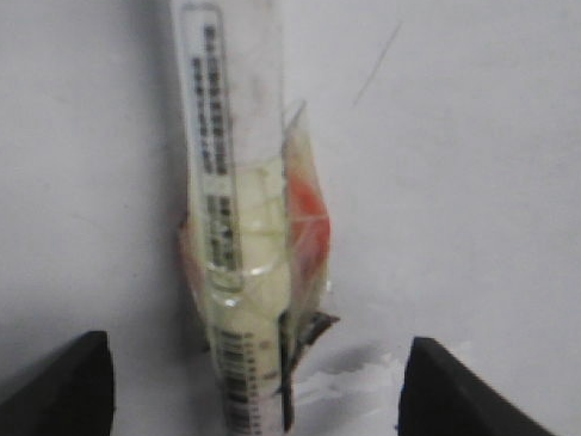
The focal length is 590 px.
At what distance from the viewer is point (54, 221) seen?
0.356 feet

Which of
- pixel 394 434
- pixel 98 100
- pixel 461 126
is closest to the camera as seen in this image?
pixel 98 100

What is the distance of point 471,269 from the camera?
0.141 meters

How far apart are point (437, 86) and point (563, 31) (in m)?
0.028

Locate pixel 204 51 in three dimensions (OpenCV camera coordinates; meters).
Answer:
(-0.012, -0.023, 0.079)

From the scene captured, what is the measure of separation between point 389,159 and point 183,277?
4.9 cm

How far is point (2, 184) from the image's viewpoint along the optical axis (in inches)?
4.06

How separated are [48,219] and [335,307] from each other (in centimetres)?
6.4

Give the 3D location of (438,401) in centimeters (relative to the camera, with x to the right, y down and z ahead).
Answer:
(2.4, 3.0, 9.9)

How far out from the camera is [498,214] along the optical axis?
137 mm

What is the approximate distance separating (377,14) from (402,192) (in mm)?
38

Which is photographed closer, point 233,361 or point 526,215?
point 233,361

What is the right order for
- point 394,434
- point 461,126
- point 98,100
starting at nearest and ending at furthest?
point 98,100 → point 461,126 → point 394,434

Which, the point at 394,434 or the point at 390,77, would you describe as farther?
the point at 394,434

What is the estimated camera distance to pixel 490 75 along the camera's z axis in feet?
0.398

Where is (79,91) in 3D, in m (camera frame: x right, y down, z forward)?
(-0.036, -0.022, 0.100)

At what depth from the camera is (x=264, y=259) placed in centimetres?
9.5

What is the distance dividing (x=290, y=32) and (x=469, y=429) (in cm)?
7.1

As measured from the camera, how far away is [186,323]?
12.6 cm

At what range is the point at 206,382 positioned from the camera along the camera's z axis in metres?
0.134

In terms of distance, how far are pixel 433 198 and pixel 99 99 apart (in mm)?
72

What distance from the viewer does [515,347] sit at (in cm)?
15.6
